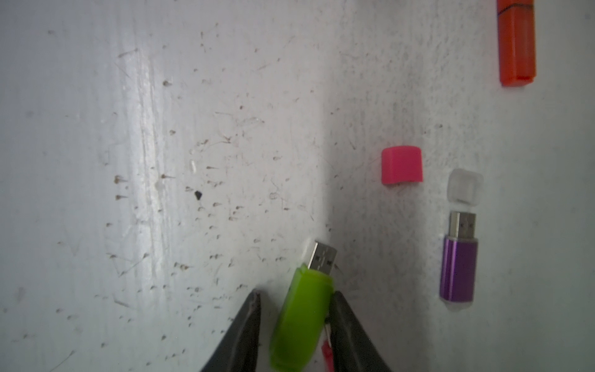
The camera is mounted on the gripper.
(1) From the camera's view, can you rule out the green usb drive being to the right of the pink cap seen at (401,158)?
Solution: yes
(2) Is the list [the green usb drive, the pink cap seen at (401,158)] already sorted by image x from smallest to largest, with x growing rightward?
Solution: yes
